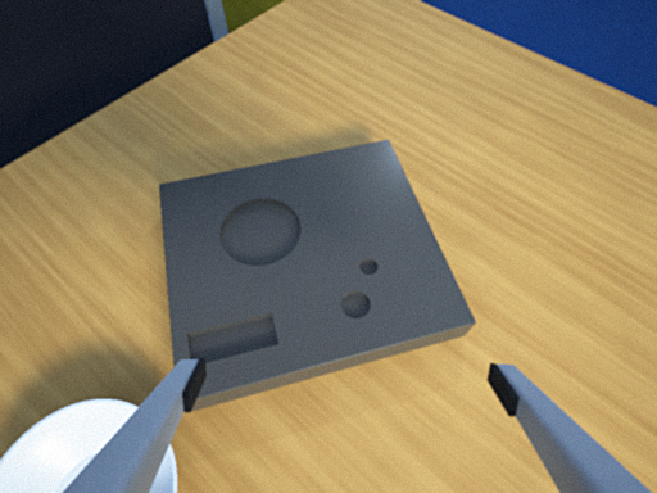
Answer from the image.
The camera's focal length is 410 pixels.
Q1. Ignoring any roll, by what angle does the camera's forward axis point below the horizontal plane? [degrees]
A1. 59

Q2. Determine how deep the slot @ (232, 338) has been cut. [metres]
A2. 0.006

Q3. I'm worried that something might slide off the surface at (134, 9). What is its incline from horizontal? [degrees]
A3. 90

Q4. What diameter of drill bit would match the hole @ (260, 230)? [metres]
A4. 0.047

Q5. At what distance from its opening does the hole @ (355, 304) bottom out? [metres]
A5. 0.004

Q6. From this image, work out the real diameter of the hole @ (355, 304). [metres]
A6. 0.016

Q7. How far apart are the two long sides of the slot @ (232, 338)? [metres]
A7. 0.018

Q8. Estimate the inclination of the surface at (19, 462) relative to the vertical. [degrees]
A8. 40

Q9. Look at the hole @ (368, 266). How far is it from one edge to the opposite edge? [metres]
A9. 0.010

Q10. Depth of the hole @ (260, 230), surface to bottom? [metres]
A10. 0.005

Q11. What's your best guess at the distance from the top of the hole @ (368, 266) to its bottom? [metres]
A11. 0.004

